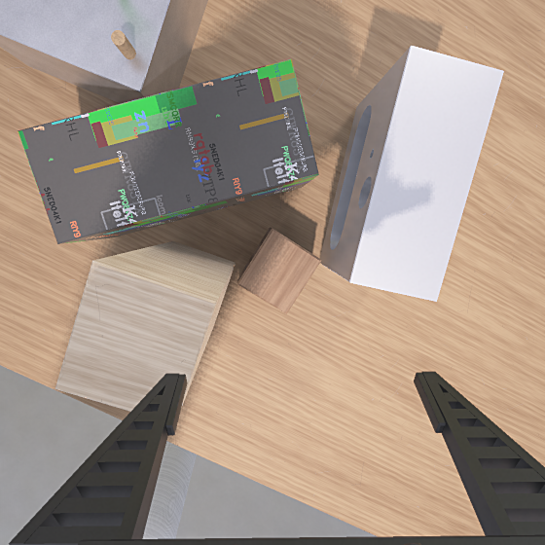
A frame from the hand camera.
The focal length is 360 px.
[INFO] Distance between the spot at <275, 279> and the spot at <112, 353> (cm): 13
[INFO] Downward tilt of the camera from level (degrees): 81
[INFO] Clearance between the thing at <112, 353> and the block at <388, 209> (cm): 7
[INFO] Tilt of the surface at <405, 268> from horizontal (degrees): 0
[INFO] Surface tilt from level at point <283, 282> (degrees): 0
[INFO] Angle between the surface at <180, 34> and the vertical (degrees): 0
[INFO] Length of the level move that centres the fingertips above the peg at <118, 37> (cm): 17
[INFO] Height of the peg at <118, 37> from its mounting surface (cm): 2
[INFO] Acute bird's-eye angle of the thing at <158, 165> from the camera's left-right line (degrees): 15
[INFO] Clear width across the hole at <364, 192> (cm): 2
